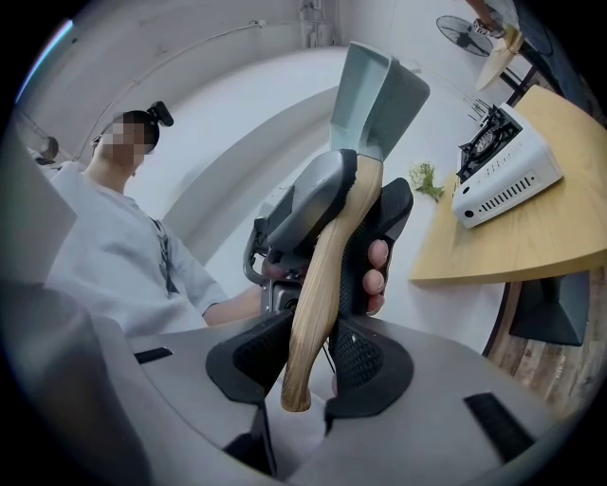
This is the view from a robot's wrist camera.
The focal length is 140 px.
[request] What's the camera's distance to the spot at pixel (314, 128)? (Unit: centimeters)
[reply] I'd estimate 63.0cm.
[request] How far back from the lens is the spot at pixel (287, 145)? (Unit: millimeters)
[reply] 600mm or so.
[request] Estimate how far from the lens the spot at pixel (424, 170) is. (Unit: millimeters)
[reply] I'd say 463mm.
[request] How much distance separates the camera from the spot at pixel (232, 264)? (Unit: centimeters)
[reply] Approximately 46.9cm.
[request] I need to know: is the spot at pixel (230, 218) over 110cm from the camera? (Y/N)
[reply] N.
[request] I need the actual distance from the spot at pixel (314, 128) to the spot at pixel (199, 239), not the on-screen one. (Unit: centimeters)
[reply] Roughly 75.7cm.
